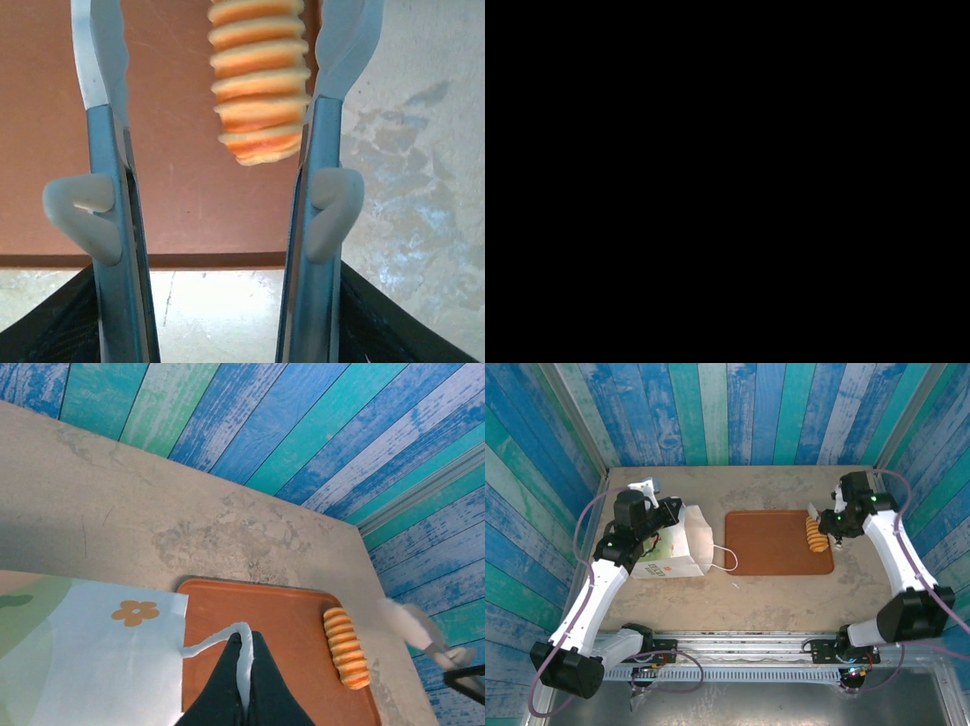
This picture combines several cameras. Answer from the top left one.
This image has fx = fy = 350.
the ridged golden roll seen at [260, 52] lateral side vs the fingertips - Right.
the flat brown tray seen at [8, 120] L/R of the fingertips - Left.
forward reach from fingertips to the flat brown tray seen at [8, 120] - 20.1 centimeters.
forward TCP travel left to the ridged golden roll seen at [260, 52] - 15.2 centimeters.
